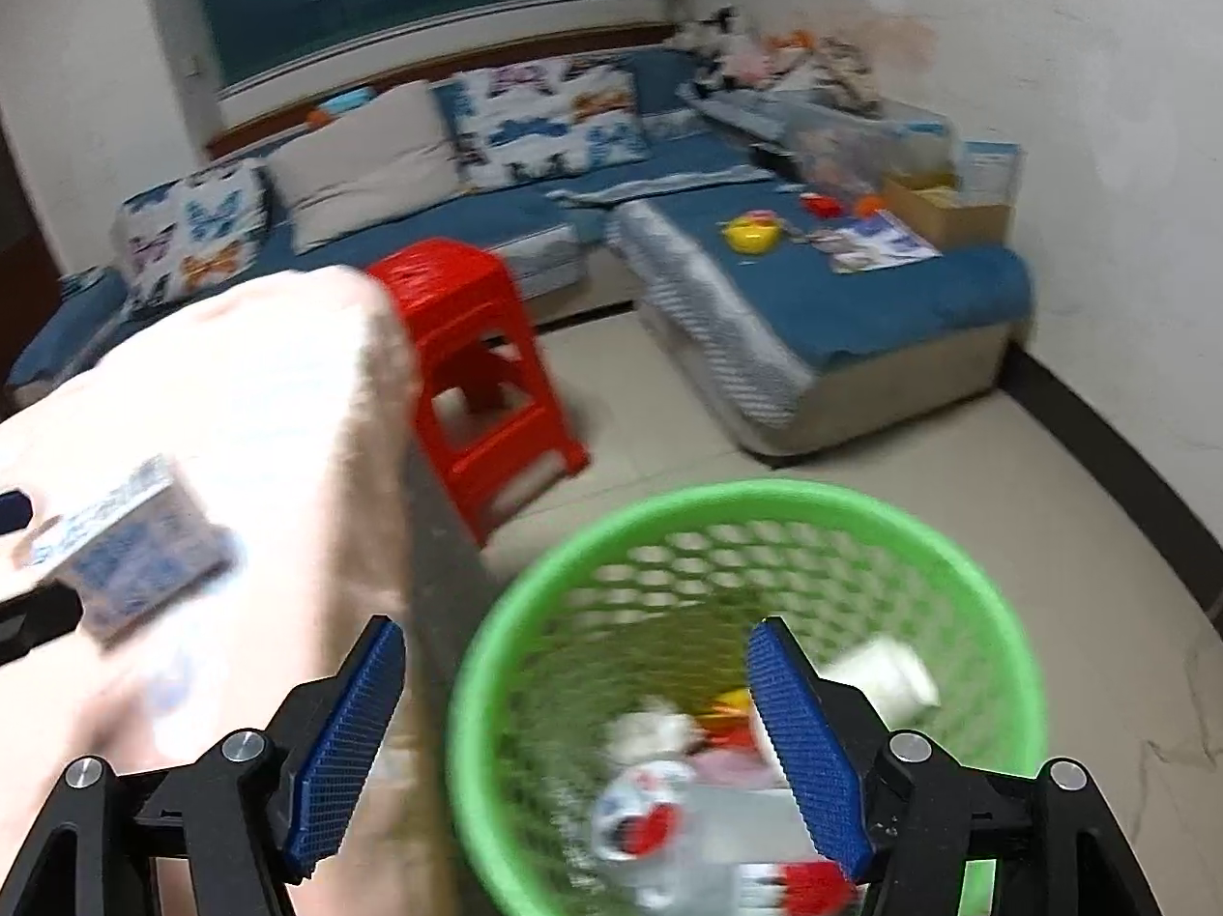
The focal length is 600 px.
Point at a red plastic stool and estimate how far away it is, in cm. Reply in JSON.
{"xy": [473, 330], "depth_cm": 97.3}
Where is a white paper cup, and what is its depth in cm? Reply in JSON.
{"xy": [889, 678], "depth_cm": 26.9}
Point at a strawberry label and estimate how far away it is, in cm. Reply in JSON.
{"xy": [812, 892], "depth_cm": 18.7}
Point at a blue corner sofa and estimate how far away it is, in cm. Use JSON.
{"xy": [860, 301], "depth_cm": 97.1}
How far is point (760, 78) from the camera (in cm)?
156.3
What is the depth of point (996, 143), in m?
0.903
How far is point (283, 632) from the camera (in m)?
0.259
